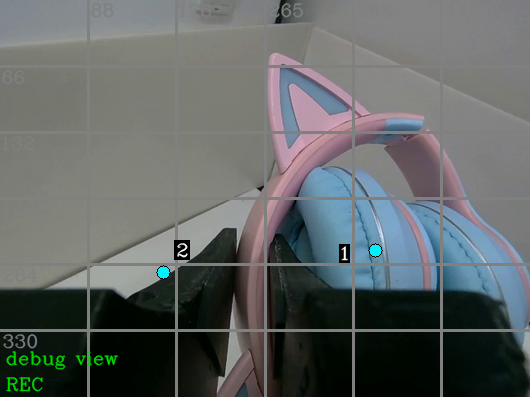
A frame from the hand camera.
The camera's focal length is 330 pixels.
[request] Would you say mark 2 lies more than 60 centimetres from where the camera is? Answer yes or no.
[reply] yes
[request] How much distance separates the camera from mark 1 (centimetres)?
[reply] 11.1
